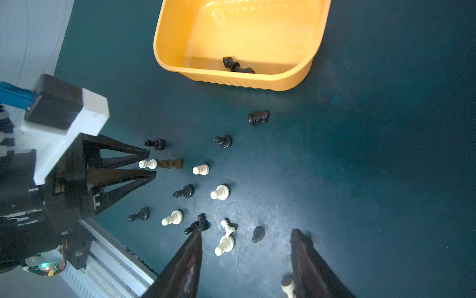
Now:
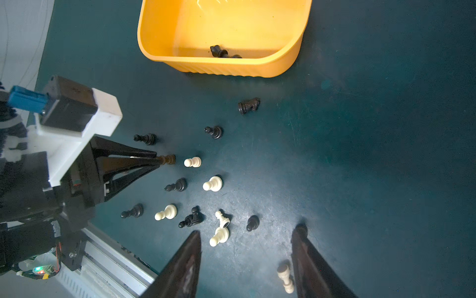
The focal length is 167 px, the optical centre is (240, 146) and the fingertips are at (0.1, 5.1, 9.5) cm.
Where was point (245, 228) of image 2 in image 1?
[250, 239]
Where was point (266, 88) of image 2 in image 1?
[276, 101]
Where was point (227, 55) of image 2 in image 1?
[239, 67]
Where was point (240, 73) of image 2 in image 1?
[251, 85]
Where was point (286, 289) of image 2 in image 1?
out of view
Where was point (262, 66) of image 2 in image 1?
[273, 82]
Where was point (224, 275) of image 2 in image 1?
[227, 284]
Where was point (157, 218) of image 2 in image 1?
[164, 224]
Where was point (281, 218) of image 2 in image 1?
[287, 231]
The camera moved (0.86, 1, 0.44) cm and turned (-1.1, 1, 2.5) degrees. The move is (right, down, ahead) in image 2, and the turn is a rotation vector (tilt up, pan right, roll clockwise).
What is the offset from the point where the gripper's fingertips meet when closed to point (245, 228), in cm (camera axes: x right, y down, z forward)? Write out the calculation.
In image 1: (250, 239)
Lens distortion: small
With the camera's turn undone = (250, 239) rotated by (1.1, -1, -2.5) degrees = (251, 234)
Shift in x = 251 - 245 = 6 px, too small to triangulate
Depth by eye: about 24.6 cm
Right of the camera: about 0.8 cm
Down from the camera: about 11.3 cm
Offset = (right, down, depth) - fingertips = (0.8, 11.3, 24.6) - (0.1, 5.1, 9.5) = (0.7, 6.2, 15.1) cm
If I closed now, would that point be between the fingertips? no
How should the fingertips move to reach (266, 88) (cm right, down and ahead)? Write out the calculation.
In image 1: (276, 101)
Lens distortion: small
With the camera's turn undone = (276, 101) rotated by (1.1, -1, -2.5) degrees = (271, 96)
Shift in y = 96 - 88 = 8 px, too small to triangulate
Depth by eye: about 25.3 cm
Right of the camera: about 4.0 cm
Down from the camera: about -8.2 cm
Offset = (right, down, depth) - fingertips = (4.0, -8.2, 25.3) - (0.1, 5.1, 9.5) = (3.9, -13.3, 15.8) cm
If I closed now, would that point be between the fingertips? no
